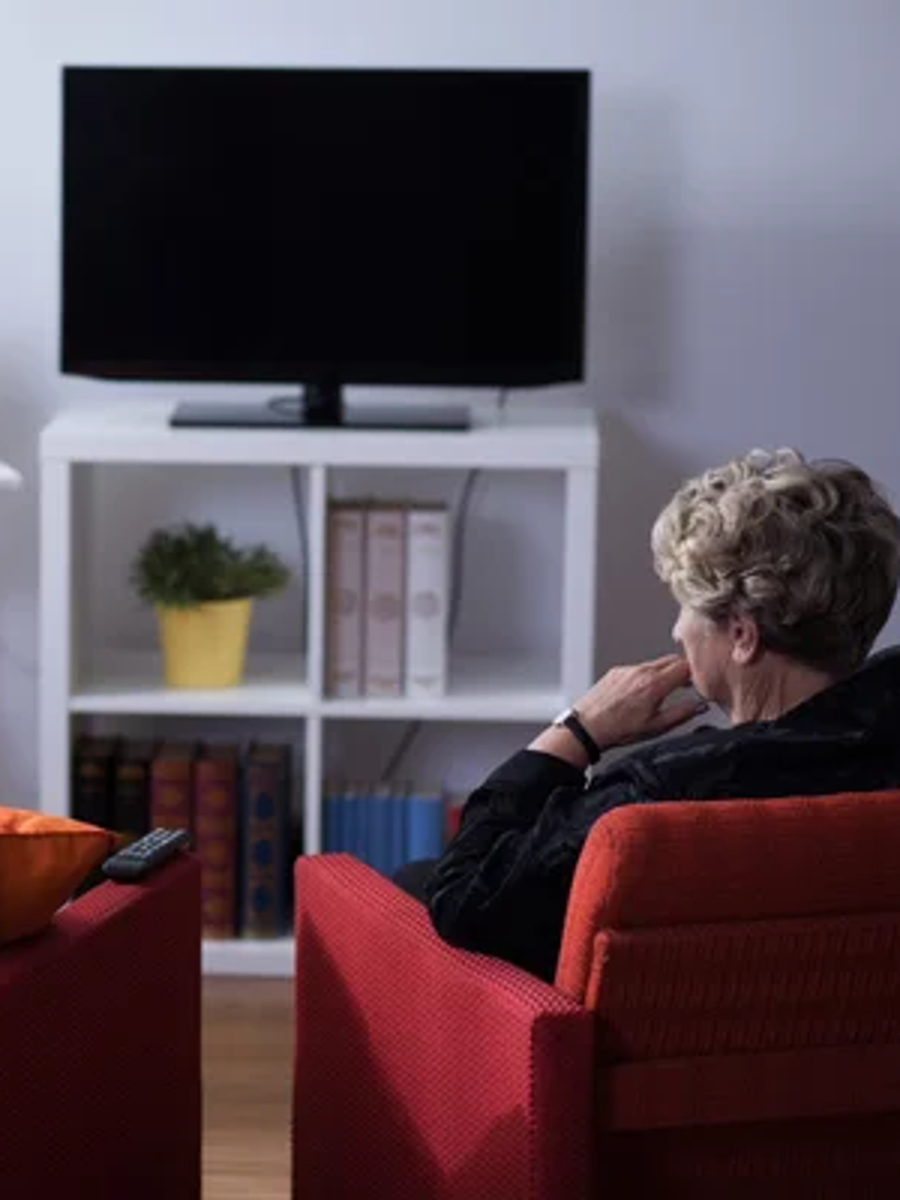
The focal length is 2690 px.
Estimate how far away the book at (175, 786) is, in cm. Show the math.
Edges: (174, 743), (169, 828)
Physical size ~ 14.6 cm
Size in pixels = sqrt((174 - 169)**2 + (828 - 743)**2) = 85 px
Distance from the camera = focal length * physical size / size in pixels = 2690 * 14.6 / 85 = 462.0 cm
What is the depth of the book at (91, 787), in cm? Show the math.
Edges: (97, 735), (91, 823)
Physical size ~ 15.2 cm
Size in pixels = sqrt((97 - 91)**2 + (823 - 735)**2) = 88 px
Distance from the camera = focal length * physical size / size in pixels = 2690 * 15.2 / 88 = 464.6 cm
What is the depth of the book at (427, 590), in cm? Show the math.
Edges: (429, 506), (426, 698)
Physical size ~ 32.3 cm
Size in pixels = sqrt((429 - 426)**2 + (698 - 506)**2) = 192 px
Distance from the camera = focal length * physical size / size in pixels = 2690 * 32.3 / 192 = 452.5 cm
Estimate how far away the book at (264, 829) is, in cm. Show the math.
Edges: (266, 743), (265, 938)
Physical size ~ 33.2 cm
Size in pixels = sqrt((266 - 265)**2 + (938 - 743)**2) = 195 px
Distance from the camera = focal length * physical size / size in pixels = 2690 * 33.2 / 195 = 458.0 cm
